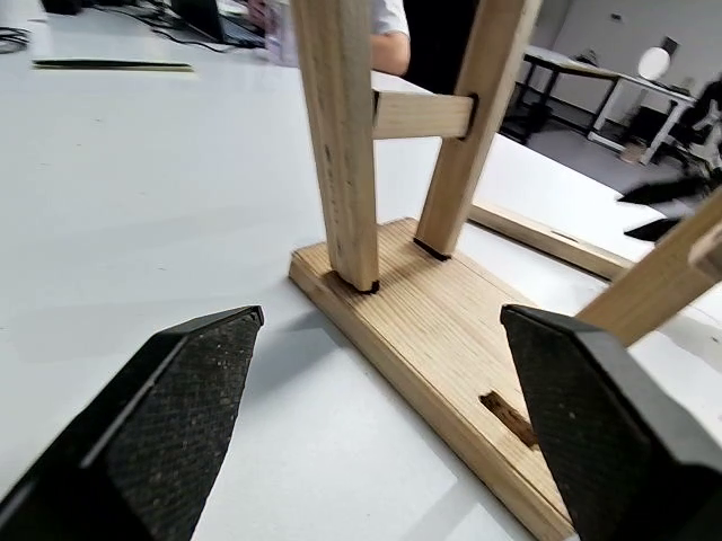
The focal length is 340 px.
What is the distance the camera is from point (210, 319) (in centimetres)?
8.0

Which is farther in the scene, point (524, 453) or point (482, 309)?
point (482, 309)

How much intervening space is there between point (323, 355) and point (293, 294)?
0.062 m

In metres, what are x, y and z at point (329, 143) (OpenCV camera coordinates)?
(-0.021, -0.078, 0.179)

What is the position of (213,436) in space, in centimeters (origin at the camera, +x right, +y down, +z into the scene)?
(-3.4, 3.1, 7.4)

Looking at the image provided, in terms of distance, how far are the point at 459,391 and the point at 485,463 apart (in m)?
0.036

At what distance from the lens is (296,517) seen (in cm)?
14.7

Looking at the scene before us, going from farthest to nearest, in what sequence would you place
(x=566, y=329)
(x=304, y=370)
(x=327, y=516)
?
(x=304, y=370) → (x=327, y=516) → (x=566, y=329)

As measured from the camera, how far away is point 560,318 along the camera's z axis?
0.260 feet

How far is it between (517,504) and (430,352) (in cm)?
8.5

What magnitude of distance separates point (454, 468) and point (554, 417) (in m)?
0.129

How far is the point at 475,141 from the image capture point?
24.2 cm

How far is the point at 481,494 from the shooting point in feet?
0.569

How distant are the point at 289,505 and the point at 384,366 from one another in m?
0.088

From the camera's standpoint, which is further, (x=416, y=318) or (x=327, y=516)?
(x=416, y=318)

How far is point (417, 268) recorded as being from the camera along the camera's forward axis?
280 millimetres

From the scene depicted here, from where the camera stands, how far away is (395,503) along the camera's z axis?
0.162 meters

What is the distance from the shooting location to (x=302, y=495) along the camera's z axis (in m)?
0.155

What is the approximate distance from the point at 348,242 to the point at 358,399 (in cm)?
9.4

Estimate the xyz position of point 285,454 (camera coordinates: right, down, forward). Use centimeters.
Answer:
(-4.2, 8.0, 16.9)

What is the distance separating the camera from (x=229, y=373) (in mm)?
82

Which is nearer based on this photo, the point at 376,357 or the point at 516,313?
the point at 516,313

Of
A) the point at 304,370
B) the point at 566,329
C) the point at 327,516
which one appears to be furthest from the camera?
the point at 304,370
